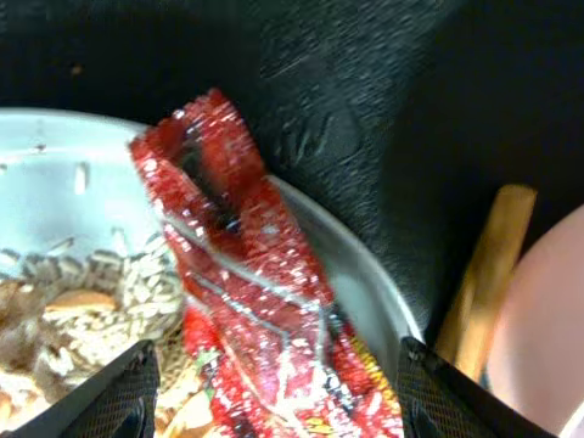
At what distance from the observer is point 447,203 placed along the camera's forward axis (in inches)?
4.22

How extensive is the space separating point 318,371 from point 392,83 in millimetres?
70

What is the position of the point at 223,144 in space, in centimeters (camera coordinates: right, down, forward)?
(-1.3, -1.4, 7.2)

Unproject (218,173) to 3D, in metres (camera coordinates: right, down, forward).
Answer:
(-0.014, -0.009, 0.074)

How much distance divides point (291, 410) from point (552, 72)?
10.4cm

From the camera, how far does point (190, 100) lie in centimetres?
9.2

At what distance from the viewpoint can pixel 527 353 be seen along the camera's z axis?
8.9 cm

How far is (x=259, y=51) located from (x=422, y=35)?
0.122 feet

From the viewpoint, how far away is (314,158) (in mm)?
100

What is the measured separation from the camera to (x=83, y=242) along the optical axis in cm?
9.7

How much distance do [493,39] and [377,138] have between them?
3.4 cm

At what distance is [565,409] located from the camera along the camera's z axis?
75 millimetres

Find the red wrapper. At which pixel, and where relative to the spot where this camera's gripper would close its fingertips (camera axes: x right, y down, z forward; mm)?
[243,292], offset (-6, -19, -12)

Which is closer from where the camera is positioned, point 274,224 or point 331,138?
point 274,224

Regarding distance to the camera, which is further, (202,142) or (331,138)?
(331,138)

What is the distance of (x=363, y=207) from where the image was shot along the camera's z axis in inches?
4.18

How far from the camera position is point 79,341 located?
3.96 inches
